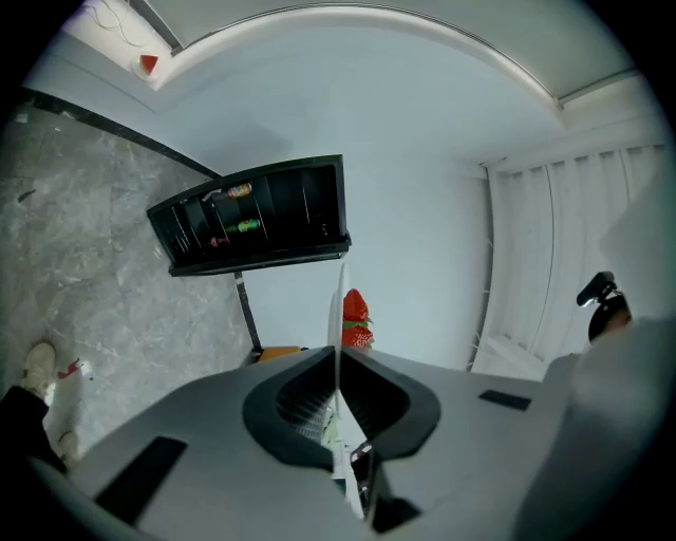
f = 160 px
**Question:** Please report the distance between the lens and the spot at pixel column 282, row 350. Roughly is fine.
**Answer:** around 55 inches

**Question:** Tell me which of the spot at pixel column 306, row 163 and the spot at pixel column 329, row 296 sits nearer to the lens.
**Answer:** the spot at pixel column 306, row 163

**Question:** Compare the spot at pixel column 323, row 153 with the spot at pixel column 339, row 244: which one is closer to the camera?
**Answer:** the spot at pixel column 339, row 244

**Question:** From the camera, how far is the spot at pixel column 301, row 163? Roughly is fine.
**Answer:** around 21 inches

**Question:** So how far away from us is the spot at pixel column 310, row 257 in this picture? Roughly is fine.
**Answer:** around 29 inches

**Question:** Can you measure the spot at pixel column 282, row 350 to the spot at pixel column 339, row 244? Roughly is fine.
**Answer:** around 50 inches

